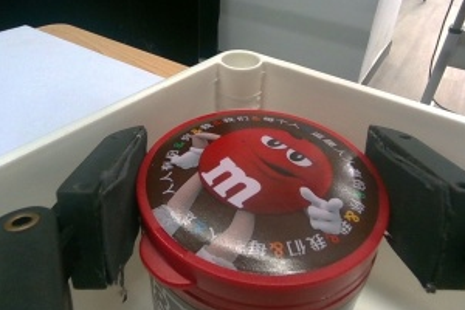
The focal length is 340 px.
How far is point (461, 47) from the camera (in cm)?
124.5
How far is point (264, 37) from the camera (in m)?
1.667
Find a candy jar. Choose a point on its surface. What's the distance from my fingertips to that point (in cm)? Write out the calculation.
Where the fingertips would meet: pixel (253, 155), depth ≈ 11.2 cm
Candy jar: pixel (262, 211), depth ≈ 6.7 cm
Ahead = object depth - fingertip depth = 6.7 - 11.2 = -4.5 cm
Right of the fingertips ≈ -0.2 cm
Down from the fingertips ≈ 0.8 cm
Total distance = sqrt(ahead^2 + right^2 + down^2) = sqrt((-4.5)^2 + (-0.2)^2 + 0.8^2) = 4.6 cm
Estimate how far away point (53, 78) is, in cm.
29.4
